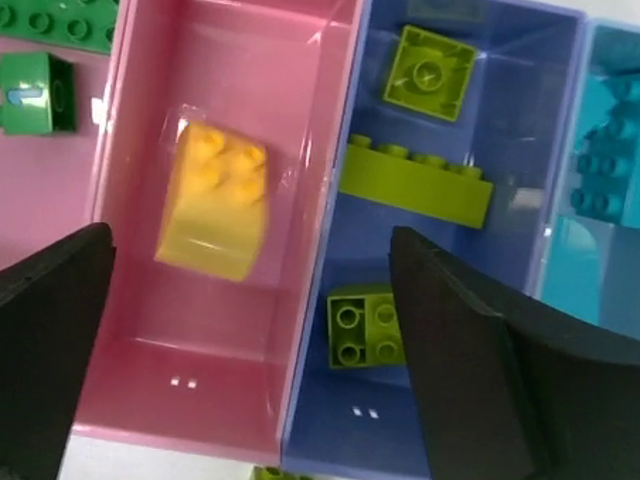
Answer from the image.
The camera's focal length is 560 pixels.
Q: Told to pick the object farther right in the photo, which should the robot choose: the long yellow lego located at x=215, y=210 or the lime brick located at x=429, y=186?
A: the lime brick
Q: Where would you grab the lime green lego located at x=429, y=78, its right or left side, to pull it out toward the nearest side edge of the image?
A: right
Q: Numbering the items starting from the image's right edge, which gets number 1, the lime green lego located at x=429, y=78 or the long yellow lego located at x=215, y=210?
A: the lime green lego
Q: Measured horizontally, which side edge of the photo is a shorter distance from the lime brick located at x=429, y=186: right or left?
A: right
